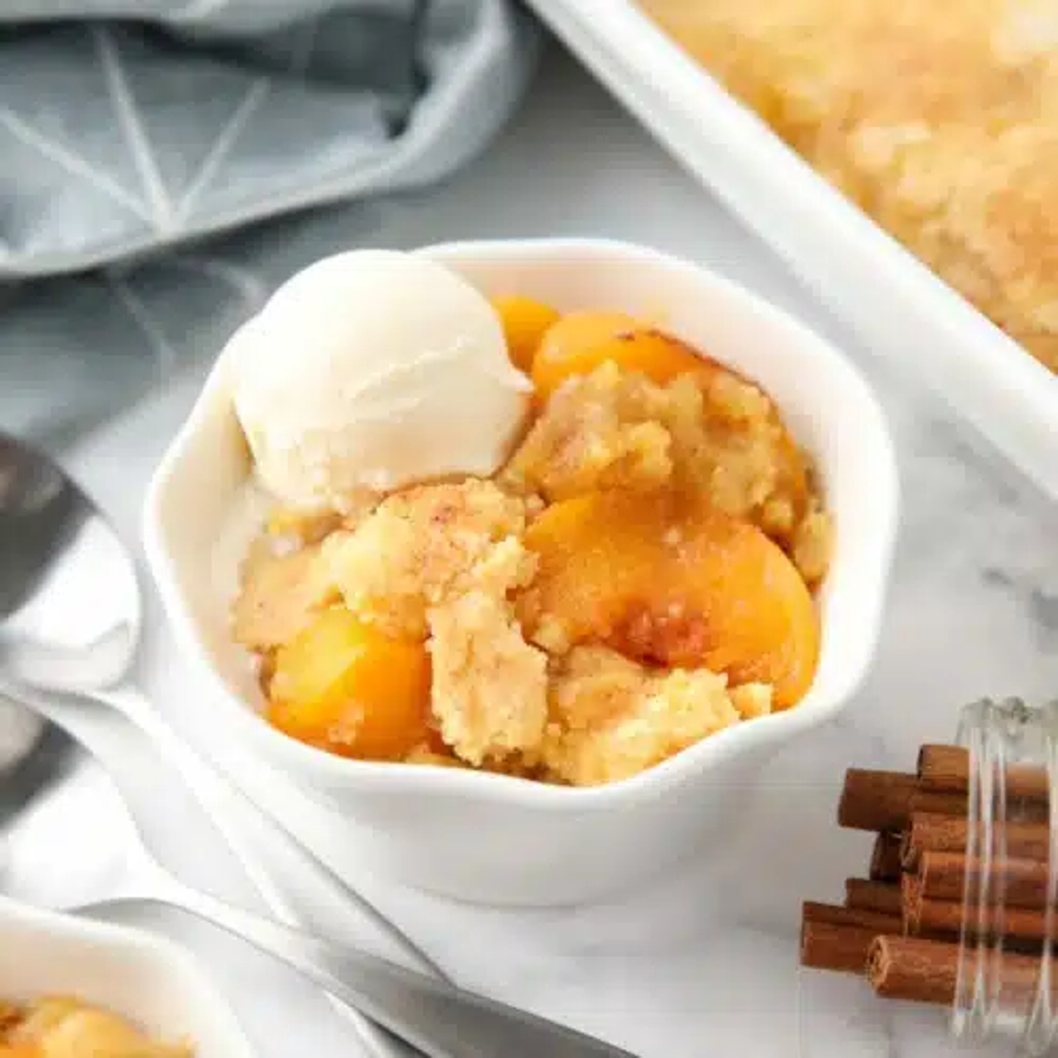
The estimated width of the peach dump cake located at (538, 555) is 3.9 in.
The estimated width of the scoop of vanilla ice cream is 1.9 in.
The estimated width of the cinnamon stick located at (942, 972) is 0.4 in.
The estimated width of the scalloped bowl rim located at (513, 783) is 4.4 in.
